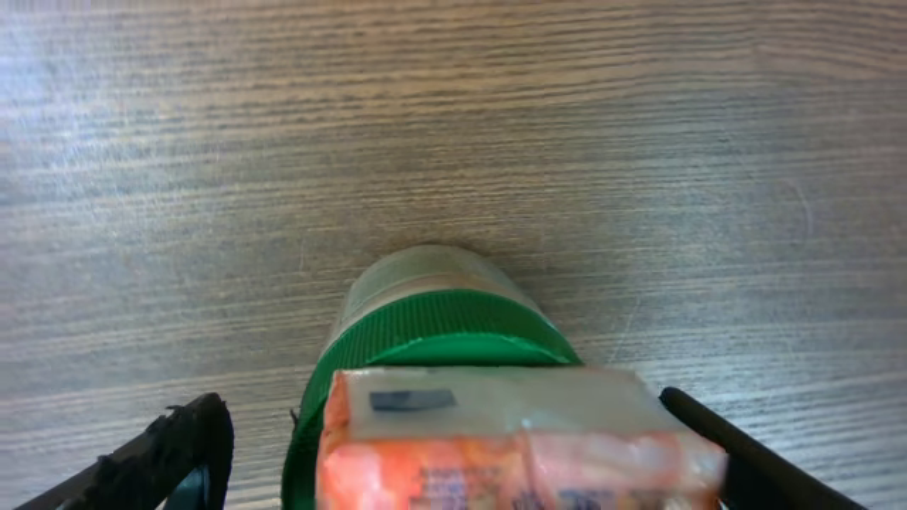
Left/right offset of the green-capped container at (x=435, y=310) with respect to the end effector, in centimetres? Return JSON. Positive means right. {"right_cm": -0.3}
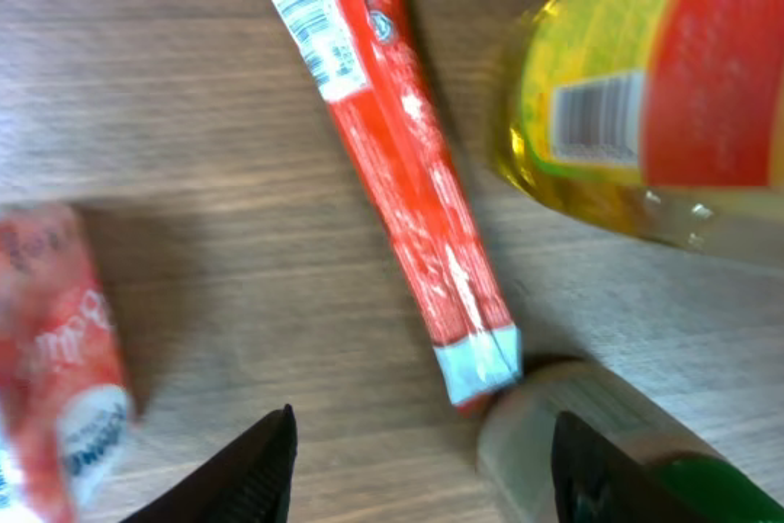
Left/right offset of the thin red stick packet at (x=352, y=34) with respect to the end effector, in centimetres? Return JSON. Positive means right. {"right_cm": -1.9}
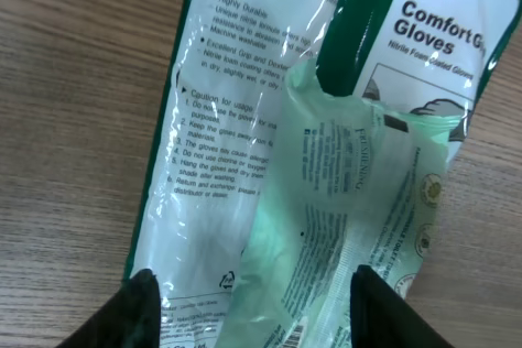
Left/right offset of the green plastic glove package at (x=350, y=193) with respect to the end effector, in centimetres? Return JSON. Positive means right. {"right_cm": 2.8}
